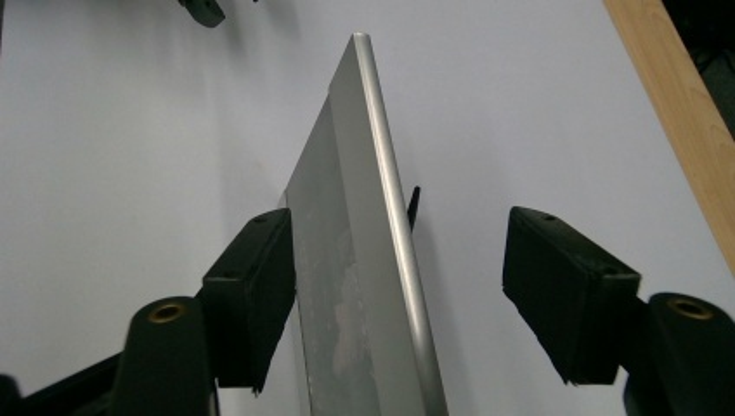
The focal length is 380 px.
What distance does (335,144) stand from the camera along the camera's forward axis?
0.141 m

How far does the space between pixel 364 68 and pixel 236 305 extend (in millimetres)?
74

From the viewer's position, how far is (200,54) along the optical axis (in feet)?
0.941

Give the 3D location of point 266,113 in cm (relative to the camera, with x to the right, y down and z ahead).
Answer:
(-7.5, -7.0, 27.9)

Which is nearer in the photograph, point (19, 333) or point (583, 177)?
point (19, 333)

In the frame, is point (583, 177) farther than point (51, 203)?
Yes

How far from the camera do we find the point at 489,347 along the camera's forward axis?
24.6 centimetres

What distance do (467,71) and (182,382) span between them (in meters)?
0.320

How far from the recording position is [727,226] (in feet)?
1.057

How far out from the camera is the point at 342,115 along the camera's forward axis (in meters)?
0.140

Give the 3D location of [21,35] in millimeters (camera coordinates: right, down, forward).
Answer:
(-249, -124, 271)

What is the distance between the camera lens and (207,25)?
247mm

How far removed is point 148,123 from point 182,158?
1.45 inches

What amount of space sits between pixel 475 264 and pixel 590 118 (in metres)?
0.171

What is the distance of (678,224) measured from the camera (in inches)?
11.67

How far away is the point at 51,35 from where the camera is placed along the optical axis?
274mm

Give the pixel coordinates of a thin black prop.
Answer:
(413, 208)
